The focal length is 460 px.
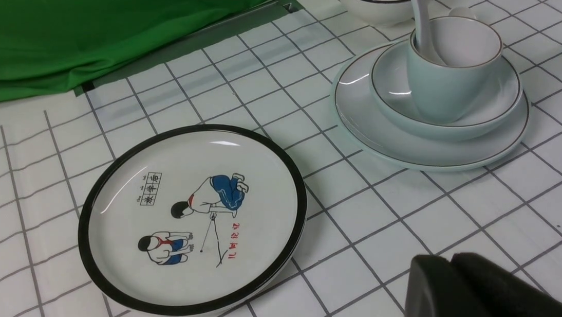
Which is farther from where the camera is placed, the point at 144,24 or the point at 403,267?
the point at 144,24

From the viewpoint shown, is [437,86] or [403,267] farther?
[437,86]

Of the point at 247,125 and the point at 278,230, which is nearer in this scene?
the point at 278,230

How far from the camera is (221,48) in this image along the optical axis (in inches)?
21.62

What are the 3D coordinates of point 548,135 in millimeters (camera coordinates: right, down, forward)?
(244, -21, 434)

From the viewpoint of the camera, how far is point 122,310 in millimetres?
345

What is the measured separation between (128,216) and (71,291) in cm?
7.3

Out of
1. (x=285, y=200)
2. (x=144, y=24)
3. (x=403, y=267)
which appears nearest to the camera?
(x=403, y=267)

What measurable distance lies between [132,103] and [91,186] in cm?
11.1

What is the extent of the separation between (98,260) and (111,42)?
0.289 metres

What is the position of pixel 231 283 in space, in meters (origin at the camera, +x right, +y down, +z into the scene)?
(-0.037, 0.095, 0.348)

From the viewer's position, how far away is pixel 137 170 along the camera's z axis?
42.1cm

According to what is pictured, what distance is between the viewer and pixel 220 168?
42.3cm

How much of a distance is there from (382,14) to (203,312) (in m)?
0.368

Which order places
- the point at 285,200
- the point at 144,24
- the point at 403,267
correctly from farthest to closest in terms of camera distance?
the point at 144,24 > the point at 285,200 > the point at 403,267

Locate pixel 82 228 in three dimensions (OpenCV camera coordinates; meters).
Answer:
(-0.161, 0.056, 0.370)

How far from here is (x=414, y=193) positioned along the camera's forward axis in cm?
40.1

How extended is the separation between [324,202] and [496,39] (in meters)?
0.193

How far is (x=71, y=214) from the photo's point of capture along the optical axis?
406 millimetres

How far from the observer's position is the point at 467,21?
15.97 inches

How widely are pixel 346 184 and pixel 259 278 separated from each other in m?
0.125

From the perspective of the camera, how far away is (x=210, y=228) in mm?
382

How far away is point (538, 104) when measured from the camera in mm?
461
